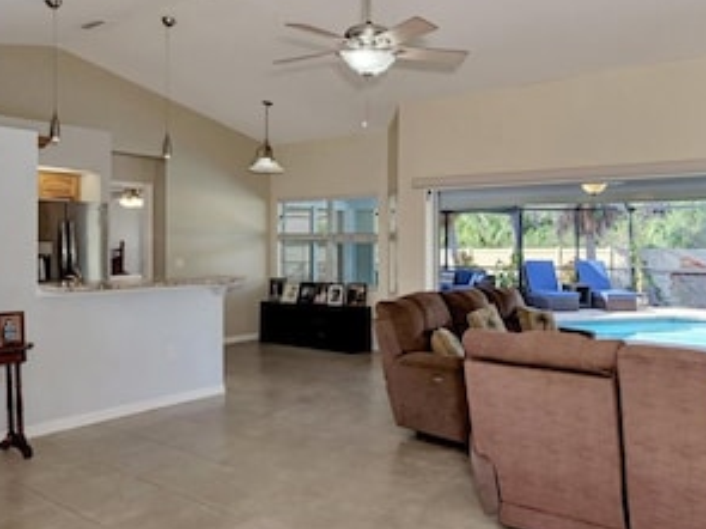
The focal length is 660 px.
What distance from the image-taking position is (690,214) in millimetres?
11103

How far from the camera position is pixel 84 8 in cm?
543

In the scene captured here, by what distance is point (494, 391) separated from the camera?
306cm

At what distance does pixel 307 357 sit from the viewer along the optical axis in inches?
322

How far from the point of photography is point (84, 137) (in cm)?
749

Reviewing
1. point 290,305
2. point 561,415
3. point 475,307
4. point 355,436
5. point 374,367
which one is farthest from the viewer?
point 290,305

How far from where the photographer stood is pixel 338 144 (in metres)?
9.02

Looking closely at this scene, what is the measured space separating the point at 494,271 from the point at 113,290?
8.37 meters

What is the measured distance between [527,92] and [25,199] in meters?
4.62

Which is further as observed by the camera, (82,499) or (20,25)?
(20,25)

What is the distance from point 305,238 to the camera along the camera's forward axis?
965 centimetres

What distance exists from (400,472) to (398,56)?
2.47 m

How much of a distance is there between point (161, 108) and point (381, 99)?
2.90 meters

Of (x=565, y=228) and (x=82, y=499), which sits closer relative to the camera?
(x=82, y=499)

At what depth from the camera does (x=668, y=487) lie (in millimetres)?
2624

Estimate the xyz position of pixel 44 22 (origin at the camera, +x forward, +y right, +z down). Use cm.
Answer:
(601, -273, -216)

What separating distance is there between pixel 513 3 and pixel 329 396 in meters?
3.70

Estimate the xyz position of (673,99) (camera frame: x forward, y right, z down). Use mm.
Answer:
(5615, 2820, -1450)

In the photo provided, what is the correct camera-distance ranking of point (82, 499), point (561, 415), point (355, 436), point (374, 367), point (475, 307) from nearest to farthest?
point (561, 415) < point (82, 499) < point (355, 436) < point (475, 307) < point (374, 367)

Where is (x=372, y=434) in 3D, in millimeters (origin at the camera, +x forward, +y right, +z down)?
(4895, 156, 1240)

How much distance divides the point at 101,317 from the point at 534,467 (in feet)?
11.9

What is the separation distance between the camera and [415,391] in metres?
4.65

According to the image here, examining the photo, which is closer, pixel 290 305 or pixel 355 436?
pixel 355 436
